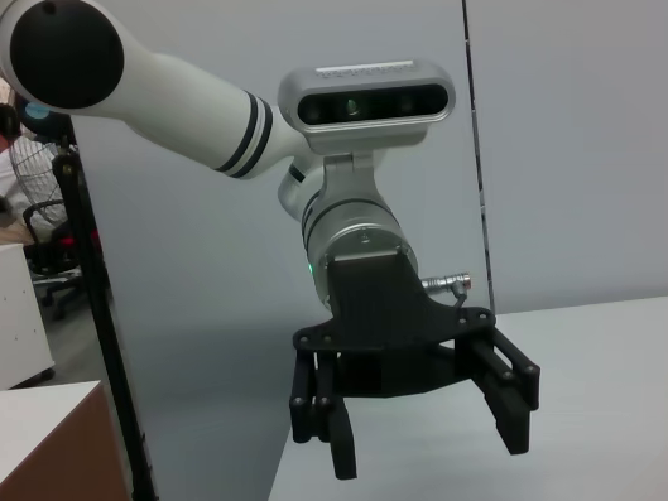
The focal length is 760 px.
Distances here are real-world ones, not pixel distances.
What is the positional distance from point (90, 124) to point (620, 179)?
58.5 cm

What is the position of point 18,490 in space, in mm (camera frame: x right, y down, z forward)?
(-466, 356, 1143)

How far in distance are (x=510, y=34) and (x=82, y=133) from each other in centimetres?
47.6

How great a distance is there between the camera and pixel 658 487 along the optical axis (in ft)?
1.711

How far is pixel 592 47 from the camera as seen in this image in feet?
2.614

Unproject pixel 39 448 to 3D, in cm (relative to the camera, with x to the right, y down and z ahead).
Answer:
(-45.5, 30.7, 119.5)

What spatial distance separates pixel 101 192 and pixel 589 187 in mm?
545

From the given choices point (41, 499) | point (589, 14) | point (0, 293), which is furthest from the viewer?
point (0, 293)

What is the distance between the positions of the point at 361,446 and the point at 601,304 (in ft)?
1.204

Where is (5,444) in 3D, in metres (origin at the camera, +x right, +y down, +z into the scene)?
(-0.510, 0.303, 1.203)

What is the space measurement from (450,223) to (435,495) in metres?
0.379

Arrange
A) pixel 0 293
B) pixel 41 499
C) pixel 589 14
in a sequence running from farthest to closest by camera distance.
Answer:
pixel 0 293 > pixel 41 499 > pixel 589 14

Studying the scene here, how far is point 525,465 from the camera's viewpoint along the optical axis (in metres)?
0.571

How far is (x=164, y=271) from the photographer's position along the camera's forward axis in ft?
2.954

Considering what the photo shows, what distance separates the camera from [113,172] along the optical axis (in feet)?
2.870

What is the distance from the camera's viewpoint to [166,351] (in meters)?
0.926

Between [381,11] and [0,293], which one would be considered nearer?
[381,11]

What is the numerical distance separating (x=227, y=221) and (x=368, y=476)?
1.271 feet

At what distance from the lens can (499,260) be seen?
0.867 meters

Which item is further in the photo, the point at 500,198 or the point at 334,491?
the point at 500,198

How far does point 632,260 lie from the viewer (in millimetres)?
854

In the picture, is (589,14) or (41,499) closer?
(589,14)

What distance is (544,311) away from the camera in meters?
0.855
